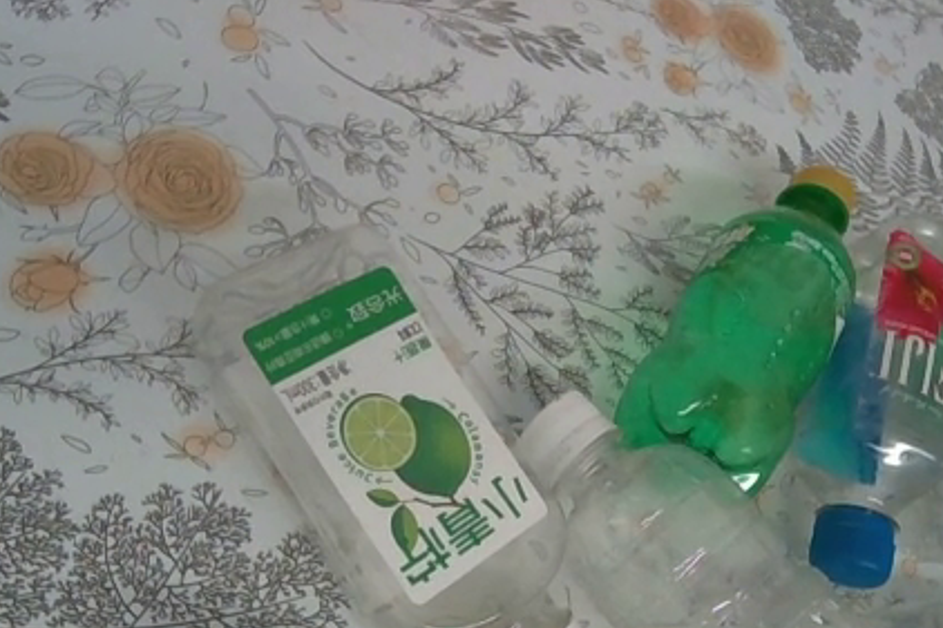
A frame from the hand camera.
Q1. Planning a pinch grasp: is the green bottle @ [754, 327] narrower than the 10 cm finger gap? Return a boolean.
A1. True

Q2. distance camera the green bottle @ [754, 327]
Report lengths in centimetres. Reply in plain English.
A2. Approximately 31.2 cm.

